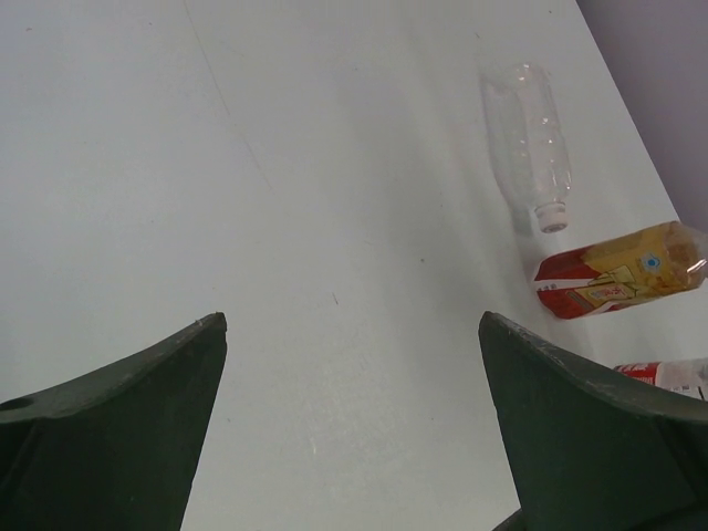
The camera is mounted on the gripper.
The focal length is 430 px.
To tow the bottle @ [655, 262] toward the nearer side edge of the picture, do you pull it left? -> no
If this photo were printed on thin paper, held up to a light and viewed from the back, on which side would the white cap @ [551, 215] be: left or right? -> left
